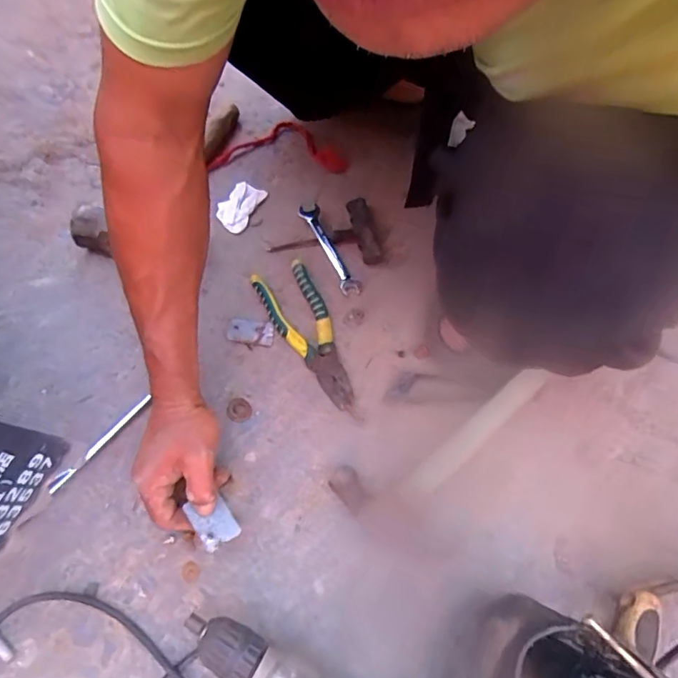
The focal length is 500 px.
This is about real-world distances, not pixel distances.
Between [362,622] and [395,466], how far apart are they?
14.7 cm

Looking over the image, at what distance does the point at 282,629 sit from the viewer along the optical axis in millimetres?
457

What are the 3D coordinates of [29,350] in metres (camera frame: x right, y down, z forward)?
(-0.358, 0.013, 0.570)

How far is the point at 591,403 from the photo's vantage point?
22.84 inches

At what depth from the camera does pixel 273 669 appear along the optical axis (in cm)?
39.2

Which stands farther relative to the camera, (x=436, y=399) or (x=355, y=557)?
(x=436, y=399)

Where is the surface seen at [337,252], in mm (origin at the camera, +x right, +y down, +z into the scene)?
(-3, -114, 660)

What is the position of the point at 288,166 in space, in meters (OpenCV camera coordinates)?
(-0.074, -0.250, 0.725)

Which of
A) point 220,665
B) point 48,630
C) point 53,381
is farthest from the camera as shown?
point 53,381

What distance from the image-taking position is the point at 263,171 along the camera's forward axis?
713 millimetres

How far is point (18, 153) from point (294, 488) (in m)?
0.63

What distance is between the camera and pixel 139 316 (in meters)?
0.44

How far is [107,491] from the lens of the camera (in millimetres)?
503

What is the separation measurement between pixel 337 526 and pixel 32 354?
15.56 inches

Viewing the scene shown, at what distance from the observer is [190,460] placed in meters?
0.44

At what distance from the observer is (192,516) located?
459mm

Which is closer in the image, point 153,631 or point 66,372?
point 153,631

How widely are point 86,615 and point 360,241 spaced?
1.672ft

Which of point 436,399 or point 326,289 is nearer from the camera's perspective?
point 436,399

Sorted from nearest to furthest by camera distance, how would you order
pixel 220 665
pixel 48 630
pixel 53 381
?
pixel 220 665 → pixel 48 630 → pixel 53 381

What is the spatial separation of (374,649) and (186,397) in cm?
28.4

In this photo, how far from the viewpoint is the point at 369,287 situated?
0.63m

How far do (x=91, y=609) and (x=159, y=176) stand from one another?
1.277 feet
